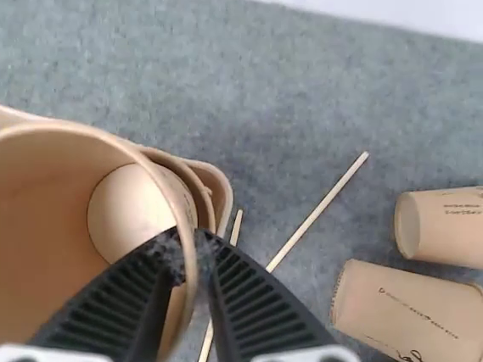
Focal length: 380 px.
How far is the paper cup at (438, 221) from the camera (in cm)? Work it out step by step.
Actual size ≈ 5.4 cm
Edge pixels: (438, 190), (438, 262)
Size in the image = 262 − 190 = 72 px
Distance from the camera = focal length × actual size / size in the image = 380 × 5.4 / 72 = 28.5 cm
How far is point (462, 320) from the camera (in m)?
0.242
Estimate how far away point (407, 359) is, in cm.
25.1
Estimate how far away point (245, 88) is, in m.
0.362
